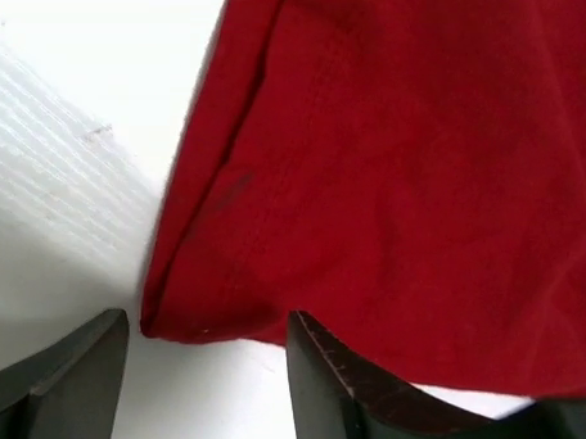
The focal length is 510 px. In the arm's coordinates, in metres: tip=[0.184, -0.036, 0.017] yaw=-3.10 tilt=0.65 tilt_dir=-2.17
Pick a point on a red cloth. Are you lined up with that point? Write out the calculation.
Red cloth: at (409, 166)
Spot straight below the gripper: (194, 310)
Gap right in the image ~ 0.077 m
Gap up in the image ~ 0.039 m
Image right, in the arm's axes = (cos(yaw), sin(yaw)) = (cos(-3.10), sin(-3.10)) = (-0.999, -0.042)
Image up, in the arm's axes = (-sin(yaw), cos(yaw)) = (0.042, -0.999)
Move = gap right * image right + gap up * image up = 0.077 * (-0.999, -0.042) + 0.039 * (0.042, -0.999) = (-0.075, -0.042) m
Target = tip + move = (0.184, -0.036) + (-0.075, -0.042) = (0.109, -0.078) m
Length of the move = sqrt((-0.075)**2 + (-0.042)**2) = 0.086 m
Lined up (within 0.02 m)? 0.086 >= 0.02, so no
